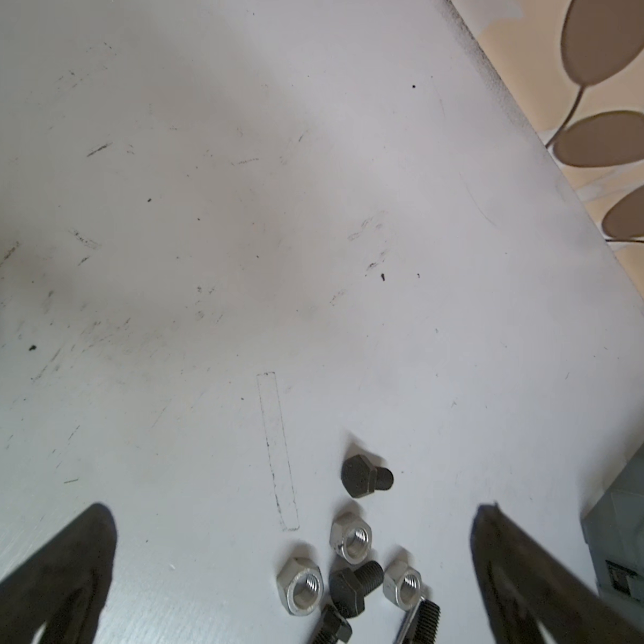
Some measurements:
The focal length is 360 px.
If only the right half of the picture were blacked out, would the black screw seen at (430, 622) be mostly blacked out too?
yes
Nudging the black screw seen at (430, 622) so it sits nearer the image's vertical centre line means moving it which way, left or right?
left
